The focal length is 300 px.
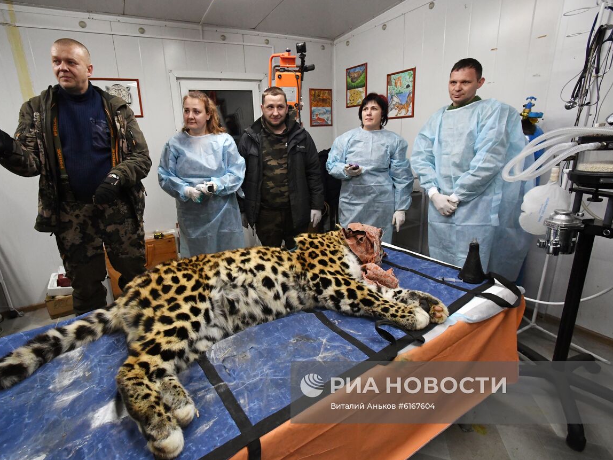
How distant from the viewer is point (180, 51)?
3.53 m

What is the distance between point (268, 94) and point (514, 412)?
114 inches

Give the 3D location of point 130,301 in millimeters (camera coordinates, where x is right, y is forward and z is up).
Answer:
(-838, 1369, -337)

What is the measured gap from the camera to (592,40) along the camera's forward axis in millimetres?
2073

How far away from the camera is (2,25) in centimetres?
271

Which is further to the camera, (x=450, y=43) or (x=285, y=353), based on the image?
(x=450, y=43)

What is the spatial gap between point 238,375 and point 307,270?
735 mm

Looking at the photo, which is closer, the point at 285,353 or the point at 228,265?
the point at 285,353

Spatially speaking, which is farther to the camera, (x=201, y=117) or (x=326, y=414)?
(x=201, y=117)

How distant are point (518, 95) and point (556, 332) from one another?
2.09 m

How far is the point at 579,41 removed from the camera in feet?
7.85

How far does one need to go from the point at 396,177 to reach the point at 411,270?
4.06ft

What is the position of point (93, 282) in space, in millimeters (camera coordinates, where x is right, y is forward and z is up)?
(-1538, 2066, -377)

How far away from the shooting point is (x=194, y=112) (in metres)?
2.46

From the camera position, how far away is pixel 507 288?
5.72 ft

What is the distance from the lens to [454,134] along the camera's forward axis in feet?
8.11

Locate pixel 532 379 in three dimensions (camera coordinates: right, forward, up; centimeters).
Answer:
(153, 212, -102)

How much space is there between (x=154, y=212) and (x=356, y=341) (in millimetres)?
3270

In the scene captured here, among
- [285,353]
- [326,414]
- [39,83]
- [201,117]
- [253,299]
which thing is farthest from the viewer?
[39,83]

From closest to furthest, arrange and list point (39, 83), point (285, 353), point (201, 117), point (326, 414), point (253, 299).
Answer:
point (326, 414) → point (285, 353) → point (253, 299) → point (201, 117) → point (39, 83)

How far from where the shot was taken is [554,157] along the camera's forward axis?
176cm

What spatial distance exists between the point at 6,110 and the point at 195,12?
7.16ft

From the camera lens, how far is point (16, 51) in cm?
280
